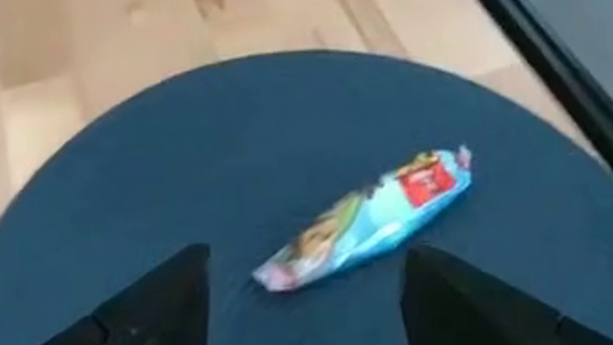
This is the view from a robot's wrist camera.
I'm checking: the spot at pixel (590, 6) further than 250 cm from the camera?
no
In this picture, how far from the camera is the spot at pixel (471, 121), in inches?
14.2 in, roughly.
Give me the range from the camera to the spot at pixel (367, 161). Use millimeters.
343 mm, roughly.
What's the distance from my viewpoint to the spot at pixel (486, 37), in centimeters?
Close to 40.5 cm.
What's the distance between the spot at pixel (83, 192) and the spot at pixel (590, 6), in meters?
Best guess: 1.688 m.
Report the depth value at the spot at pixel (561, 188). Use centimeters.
34.1 cm.
